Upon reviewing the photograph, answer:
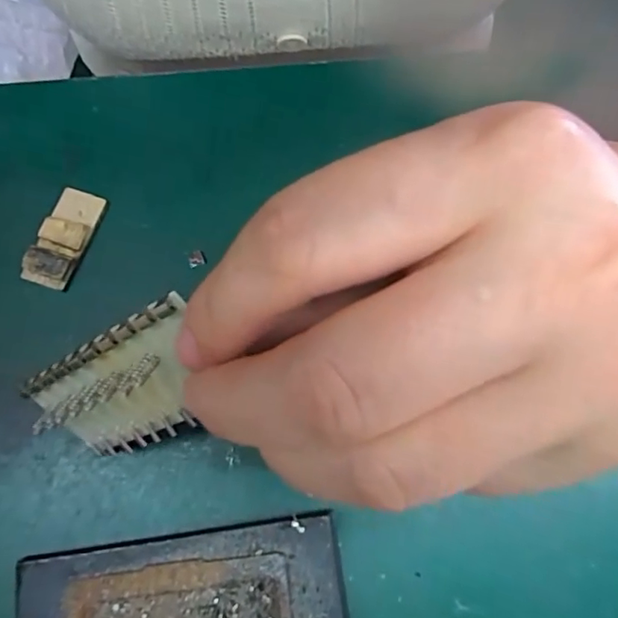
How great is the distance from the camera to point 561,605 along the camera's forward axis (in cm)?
16.8

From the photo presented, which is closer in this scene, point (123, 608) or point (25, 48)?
point (123, 608)

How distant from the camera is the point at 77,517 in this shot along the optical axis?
7.03 inches

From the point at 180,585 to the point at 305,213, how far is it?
0.132 meters

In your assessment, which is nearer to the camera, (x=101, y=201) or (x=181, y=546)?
(x=181, y=546)

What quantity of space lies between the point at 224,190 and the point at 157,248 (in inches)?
1.38

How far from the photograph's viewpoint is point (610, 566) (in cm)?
17.3

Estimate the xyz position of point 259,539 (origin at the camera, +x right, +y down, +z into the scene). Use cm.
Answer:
(-1.6, 7.3, 16.5)

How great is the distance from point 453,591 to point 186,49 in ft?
0.859

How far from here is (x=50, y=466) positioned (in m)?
0.183

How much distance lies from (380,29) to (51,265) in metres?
0.184

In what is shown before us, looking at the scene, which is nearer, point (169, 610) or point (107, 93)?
point (169, 610)

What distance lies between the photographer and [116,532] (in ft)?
0.579

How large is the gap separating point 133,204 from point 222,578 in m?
0.140

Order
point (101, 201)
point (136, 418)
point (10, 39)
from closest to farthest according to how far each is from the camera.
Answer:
point (136, 418) < point (101, 201) < point (10, 39)

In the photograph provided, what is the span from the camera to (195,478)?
0.181 metres

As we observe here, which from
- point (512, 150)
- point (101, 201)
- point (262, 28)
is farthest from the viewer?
point (262, 28)

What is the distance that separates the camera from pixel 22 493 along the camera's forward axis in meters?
0.181

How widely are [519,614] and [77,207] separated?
21.4 centimetres

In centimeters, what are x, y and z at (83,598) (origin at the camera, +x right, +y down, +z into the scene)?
(-7.0, 9.0, 16.1)

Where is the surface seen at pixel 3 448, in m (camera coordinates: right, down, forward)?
(-0.109, 0.050, 0.185)

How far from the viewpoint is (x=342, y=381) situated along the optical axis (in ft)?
0.260

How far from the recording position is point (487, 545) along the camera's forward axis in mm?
173
